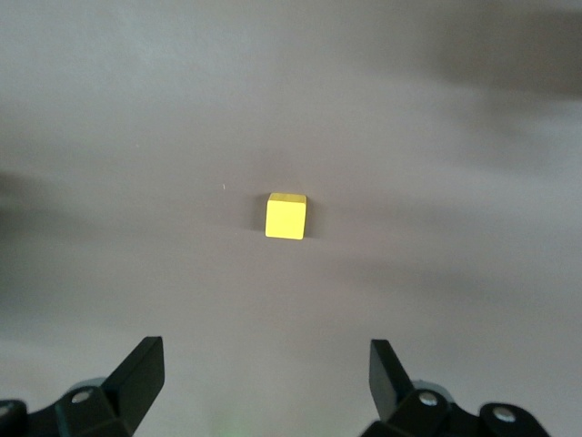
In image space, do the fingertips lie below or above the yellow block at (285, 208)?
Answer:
below
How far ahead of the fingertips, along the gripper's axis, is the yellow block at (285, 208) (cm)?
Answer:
29.1 centimetres
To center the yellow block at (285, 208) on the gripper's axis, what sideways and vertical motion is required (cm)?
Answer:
right 0.4 centimetres and up 4.0 centimetres
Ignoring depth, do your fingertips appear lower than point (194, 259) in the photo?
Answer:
yes
